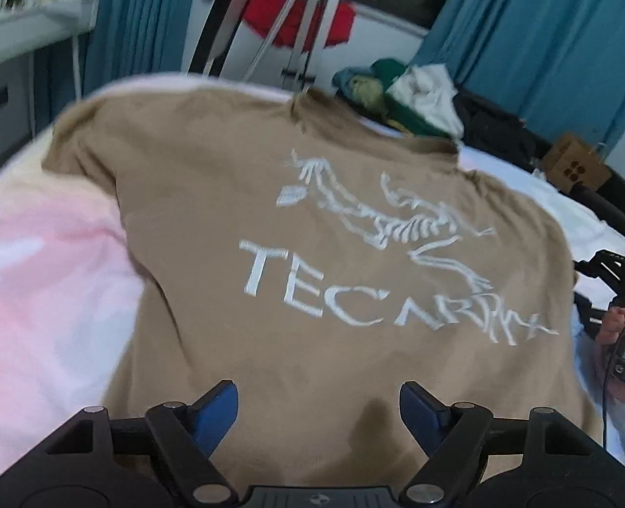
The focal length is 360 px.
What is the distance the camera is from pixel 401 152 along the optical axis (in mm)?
469

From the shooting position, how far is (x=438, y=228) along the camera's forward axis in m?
0.351

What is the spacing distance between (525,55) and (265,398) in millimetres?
1831

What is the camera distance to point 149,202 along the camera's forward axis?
0.839 ft

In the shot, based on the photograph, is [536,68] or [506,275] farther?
[536,68]

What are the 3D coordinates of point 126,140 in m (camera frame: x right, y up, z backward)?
(-0.172, 0.110, -0.294)

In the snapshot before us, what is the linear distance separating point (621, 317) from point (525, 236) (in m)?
0.158

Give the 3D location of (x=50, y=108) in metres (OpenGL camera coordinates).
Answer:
(-1.505, 0.901, -1.572)

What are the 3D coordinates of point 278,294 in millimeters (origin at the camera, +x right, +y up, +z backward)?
(-22, -25, -229)

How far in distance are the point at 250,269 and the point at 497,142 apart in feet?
4.009

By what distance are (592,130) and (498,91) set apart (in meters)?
0.658

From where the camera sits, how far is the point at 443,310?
0.843ft

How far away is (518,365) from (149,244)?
0.275 metres

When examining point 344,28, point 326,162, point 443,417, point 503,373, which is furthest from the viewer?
point 344,28

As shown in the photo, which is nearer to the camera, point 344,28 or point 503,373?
point 503,373

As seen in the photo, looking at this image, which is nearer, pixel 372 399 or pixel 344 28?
pixel 372 399

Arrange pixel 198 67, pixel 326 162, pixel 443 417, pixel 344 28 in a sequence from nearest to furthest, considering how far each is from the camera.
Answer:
1. pixel 443 417
2. pixel 326 162
3. pixel 198 67
4. pixel 344 28

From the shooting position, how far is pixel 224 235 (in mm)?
252

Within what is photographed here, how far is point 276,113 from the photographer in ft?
1.497

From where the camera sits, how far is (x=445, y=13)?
4.163ft

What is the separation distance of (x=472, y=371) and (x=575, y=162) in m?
1.784

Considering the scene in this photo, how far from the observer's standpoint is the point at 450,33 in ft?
4.261

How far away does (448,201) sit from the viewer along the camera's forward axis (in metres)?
0.398
